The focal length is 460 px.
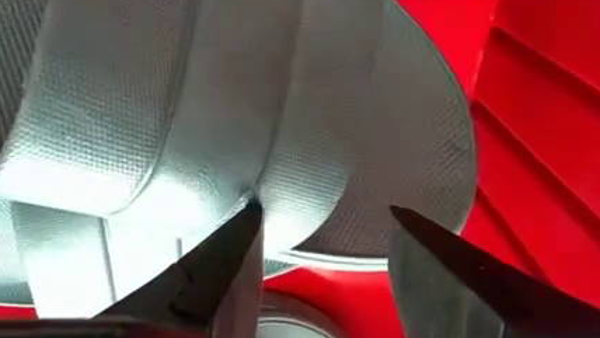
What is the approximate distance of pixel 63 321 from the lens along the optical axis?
36 mm

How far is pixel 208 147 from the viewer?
10.3 cm

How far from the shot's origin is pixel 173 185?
0.336ft

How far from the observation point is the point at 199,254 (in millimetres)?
78

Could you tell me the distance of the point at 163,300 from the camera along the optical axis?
0.06 metres

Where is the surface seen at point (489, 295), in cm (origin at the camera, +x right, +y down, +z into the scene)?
(2.7, 1.8, 6.6)

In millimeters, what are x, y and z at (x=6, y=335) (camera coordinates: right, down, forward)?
(-22, 13, 34)

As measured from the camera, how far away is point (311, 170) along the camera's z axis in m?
0.11

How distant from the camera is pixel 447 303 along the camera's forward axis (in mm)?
76

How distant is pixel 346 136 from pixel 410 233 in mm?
37

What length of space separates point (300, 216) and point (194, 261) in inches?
1.68

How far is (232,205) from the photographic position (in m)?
0.11

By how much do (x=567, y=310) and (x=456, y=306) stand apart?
1.6cm

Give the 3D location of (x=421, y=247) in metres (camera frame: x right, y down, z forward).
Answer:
(0.022, 0.014, 0.085)

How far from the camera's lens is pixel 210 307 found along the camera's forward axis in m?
0.06
